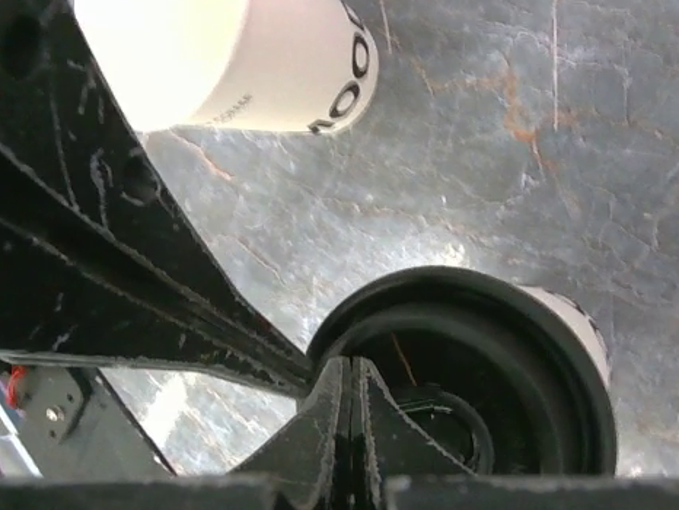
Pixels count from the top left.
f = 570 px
Let me know the depth of the open cup seen at <248, 45>. Give it in cm. No need to be exact. Say it as you would aloud.
nineteen centimetres

From the viewpoint of this shot, is point <35, 85> under 20 centimetres away? Answer yes or no.
yes

Is the distance from the camera to point <363, 216> greater than the distance to point <501, 214>? Answer yes or no.
yes

Which is the more distant of point <354, 324> and point <469, 179>?
point <469, 179>

